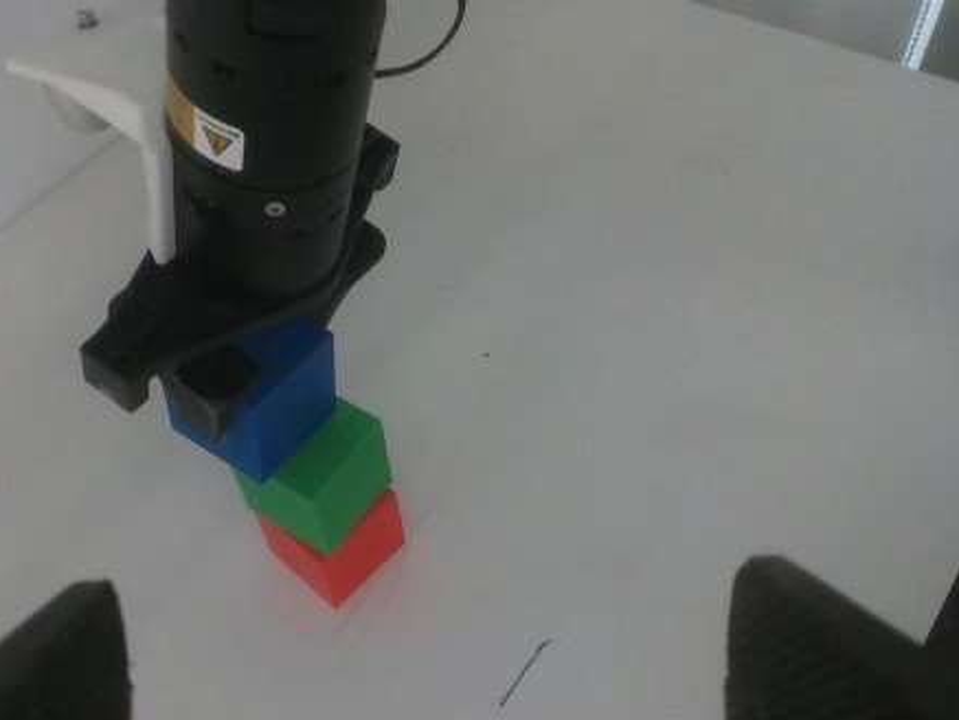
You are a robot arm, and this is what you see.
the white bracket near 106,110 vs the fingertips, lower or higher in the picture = Higher.
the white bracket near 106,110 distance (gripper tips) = 23.7 cm.
